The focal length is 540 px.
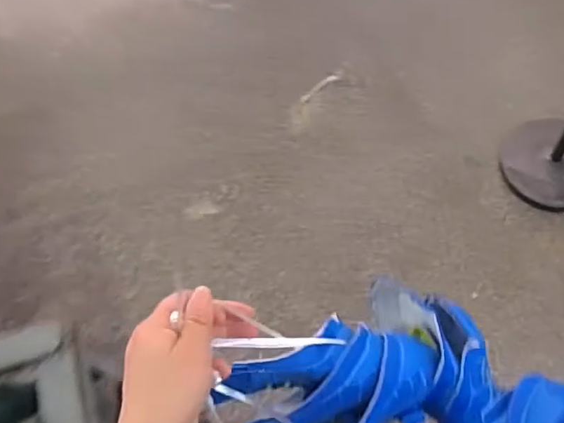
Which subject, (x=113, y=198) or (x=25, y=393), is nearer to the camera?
(x=25, y=393)

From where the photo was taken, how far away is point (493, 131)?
1608 millimetres

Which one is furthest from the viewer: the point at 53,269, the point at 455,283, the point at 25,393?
the point at 53,269

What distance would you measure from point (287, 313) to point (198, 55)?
3.987ft

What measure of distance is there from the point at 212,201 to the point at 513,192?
2.910 feet

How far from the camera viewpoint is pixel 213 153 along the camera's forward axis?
170.6 centimetres

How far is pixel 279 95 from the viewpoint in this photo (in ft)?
7.662

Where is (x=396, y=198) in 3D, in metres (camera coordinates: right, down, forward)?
(0.346, -0.037, 1.563)

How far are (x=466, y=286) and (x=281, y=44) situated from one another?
144.1cm

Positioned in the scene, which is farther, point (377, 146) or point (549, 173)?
point (377, 146)

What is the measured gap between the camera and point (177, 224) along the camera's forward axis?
1.576 meters

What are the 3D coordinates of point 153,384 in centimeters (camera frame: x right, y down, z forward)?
(-7.9, 11.3, 36.4)

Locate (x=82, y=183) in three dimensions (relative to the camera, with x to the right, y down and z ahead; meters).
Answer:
(-0.577, -0.077, 1.784)

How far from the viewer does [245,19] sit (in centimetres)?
232.3

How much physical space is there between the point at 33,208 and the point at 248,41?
1.077m

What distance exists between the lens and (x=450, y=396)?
47.8 centimetres

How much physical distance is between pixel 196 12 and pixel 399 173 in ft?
3.640

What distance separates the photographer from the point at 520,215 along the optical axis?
147.8cm

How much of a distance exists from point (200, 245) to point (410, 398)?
1134 millimetres

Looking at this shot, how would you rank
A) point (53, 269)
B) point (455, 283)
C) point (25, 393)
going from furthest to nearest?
point (53, 269)
point (455, 283)
point (25, 393)

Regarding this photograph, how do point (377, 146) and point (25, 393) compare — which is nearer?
point (25, 393)

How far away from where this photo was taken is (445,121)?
166.6 centimetres

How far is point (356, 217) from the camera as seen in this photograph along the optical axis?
1.548 metres
